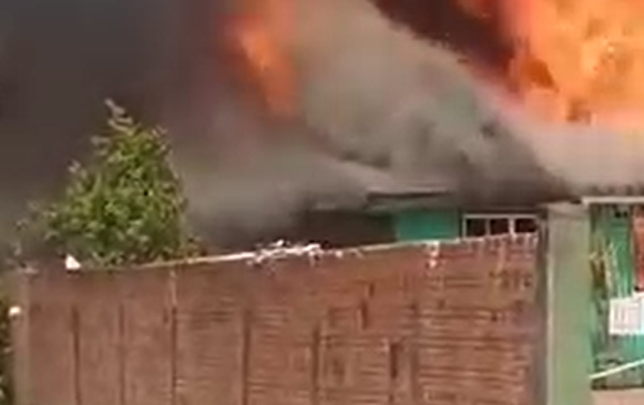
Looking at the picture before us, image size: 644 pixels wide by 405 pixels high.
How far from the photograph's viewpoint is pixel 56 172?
2515cm

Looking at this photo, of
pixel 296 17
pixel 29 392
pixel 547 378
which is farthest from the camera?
pixel 296 17

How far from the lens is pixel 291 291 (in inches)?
527

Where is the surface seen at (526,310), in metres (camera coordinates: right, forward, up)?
(1.01, 10.07, -0.53)

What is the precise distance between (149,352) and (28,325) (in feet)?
13.3

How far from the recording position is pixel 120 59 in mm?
24237

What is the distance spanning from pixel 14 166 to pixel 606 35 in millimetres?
7477

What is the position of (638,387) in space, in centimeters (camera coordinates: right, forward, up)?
(166, 1068, -97)

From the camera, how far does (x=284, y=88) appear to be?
24.5m

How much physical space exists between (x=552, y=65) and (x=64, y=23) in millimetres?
5779

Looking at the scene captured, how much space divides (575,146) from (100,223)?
6339mm

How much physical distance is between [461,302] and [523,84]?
1320 cm

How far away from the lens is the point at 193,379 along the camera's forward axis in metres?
15.4

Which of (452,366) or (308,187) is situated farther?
(308,187)

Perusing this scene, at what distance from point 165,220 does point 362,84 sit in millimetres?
5431

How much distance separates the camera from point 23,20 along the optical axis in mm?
24063

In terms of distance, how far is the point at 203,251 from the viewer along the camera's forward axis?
21.6 m

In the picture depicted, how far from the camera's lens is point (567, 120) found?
23.5m

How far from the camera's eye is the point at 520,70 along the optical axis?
929 inches

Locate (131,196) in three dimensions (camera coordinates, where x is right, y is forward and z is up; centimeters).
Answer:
(-183, 1957, 6)

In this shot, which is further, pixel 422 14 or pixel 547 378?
pixel 422 14

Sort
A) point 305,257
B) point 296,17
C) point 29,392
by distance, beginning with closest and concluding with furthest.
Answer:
point 305,257 → point 29,392 → point 296,17

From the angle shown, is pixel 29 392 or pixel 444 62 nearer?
pixel 29 392
